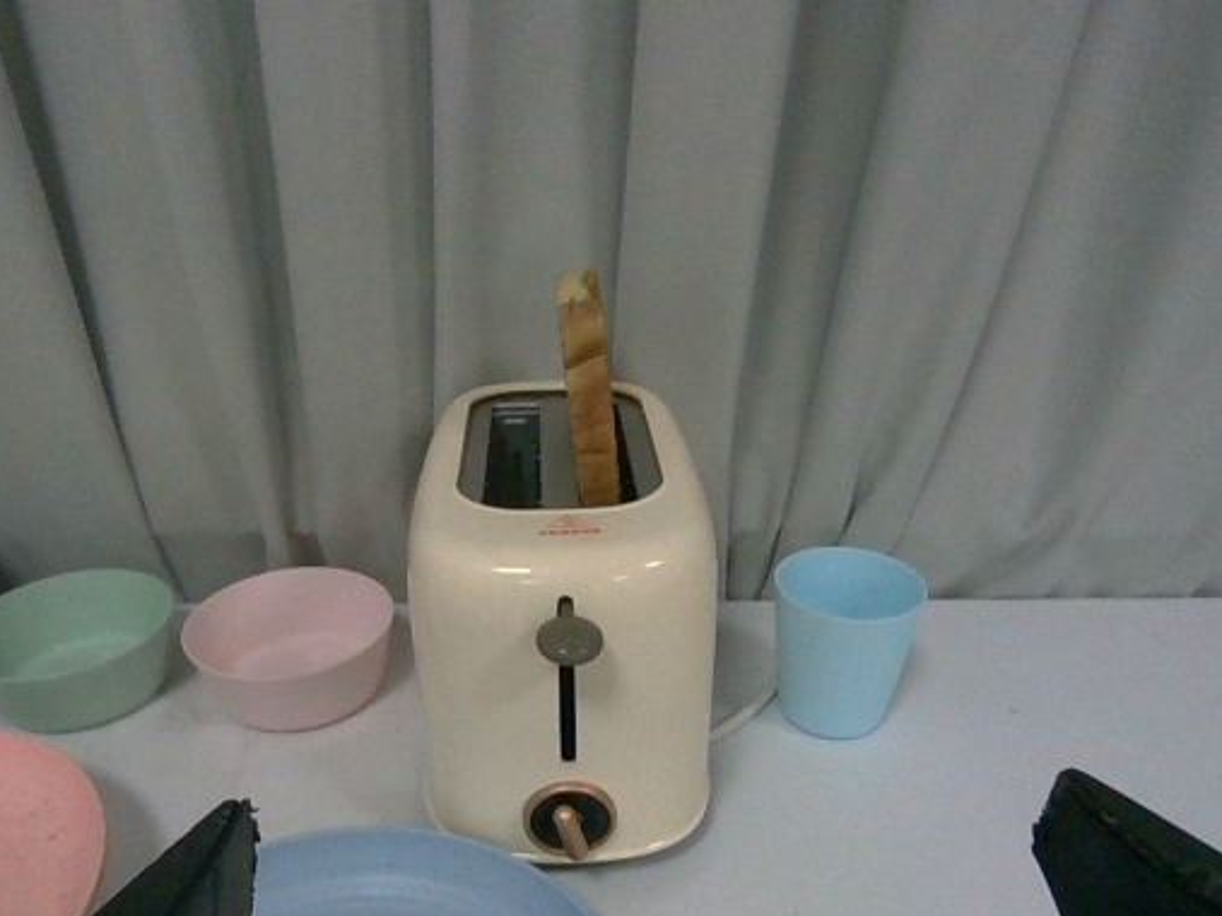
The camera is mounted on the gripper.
estimated width of the toaster - 4.7 inches
